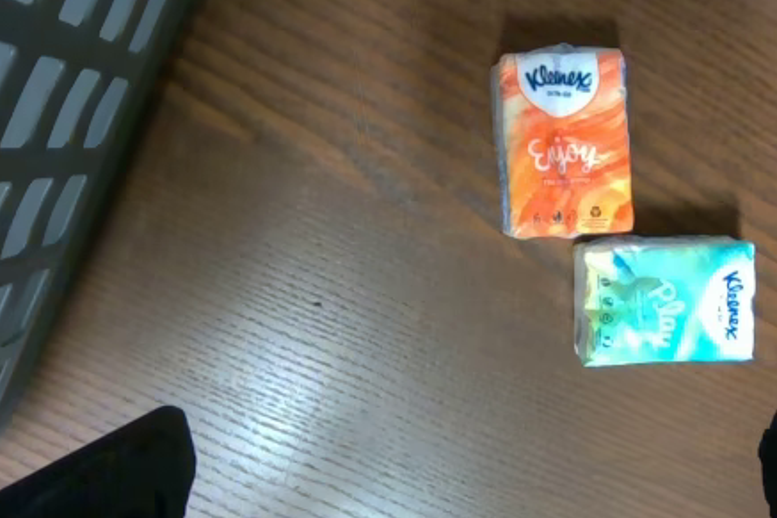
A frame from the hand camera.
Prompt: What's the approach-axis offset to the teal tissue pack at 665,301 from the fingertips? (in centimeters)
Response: It's 13.2 centimeters.

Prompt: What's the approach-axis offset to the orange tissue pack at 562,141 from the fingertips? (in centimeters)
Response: It's 15.4 centimeters.

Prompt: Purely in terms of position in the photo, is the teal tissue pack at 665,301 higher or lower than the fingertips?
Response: The teal tissue pack at 665,301 is higher in the photo.

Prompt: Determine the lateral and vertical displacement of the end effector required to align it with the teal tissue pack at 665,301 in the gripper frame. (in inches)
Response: You'd move 3.2 inches right and 2.2 inches down.

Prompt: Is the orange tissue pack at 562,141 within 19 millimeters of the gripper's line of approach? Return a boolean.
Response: false

